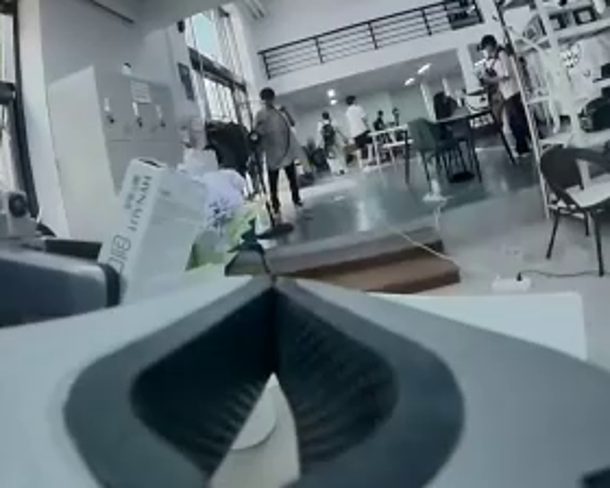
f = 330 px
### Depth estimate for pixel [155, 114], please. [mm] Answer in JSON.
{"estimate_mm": 2068}

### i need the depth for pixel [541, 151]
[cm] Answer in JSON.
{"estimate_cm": 249.0}

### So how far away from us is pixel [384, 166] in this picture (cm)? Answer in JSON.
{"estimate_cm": 433.5}

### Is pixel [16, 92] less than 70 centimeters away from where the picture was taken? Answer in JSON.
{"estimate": false}

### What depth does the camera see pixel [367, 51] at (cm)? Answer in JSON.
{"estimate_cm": 372.9}

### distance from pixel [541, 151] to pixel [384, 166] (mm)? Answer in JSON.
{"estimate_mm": 2122}

